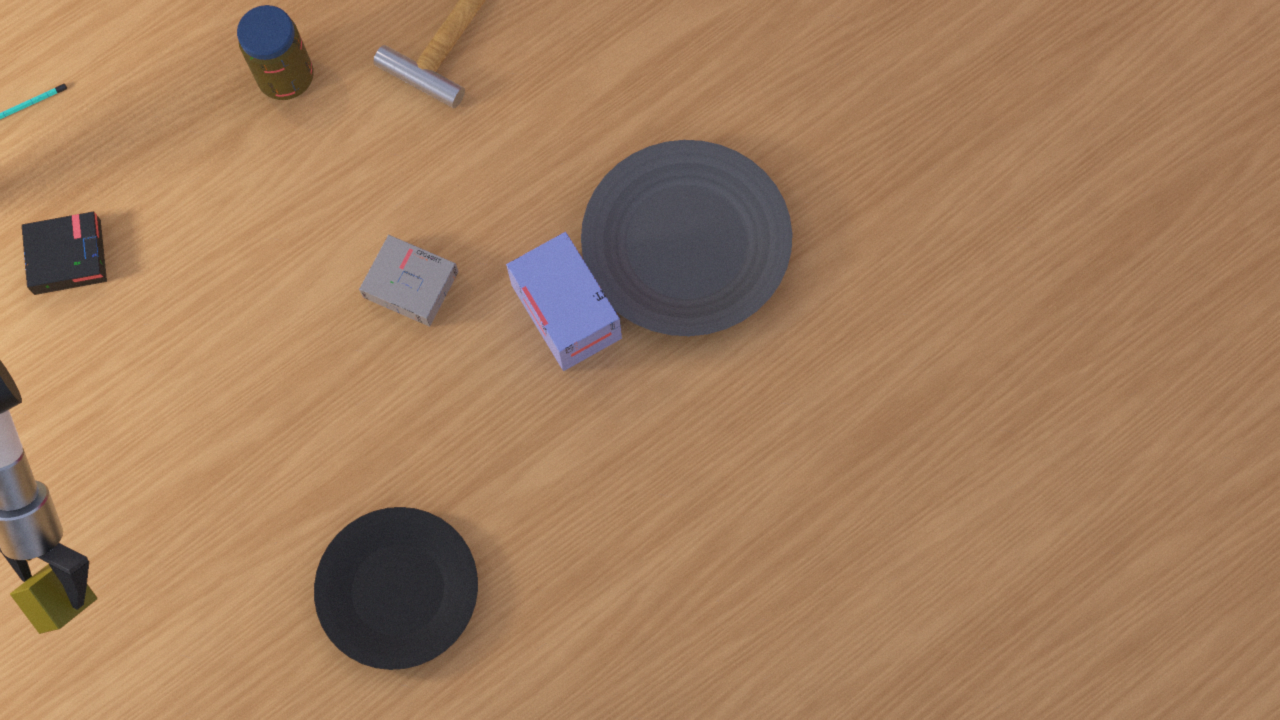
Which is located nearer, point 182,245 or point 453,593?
point 453,593

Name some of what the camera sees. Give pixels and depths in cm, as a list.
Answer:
- hammer (432, 57): 217.3 cm

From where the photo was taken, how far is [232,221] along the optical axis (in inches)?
84.36

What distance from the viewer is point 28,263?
2.104 m

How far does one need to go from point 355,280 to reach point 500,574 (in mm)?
379

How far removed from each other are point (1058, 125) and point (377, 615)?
0.947 metres

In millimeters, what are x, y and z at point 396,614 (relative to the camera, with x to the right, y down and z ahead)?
(-259, 271, 1991)

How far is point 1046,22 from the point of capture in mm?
2193

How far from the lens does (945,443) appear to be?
2.037m

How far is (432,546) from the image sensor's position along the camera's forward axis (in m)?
2.009

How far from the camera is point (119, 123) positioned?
218.6cm

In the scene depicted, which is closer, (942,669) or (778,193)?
(942,669)

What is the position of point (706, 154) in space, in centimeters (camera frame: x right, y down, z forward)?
(7.6, -23.4, 213.2)

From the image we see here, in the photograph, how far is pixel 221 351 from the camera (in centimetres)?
209.4

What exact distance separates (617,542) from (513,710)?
0.209 m

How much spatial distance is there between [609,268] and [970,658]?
0.579 m

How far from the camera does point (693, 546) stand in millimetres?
2009
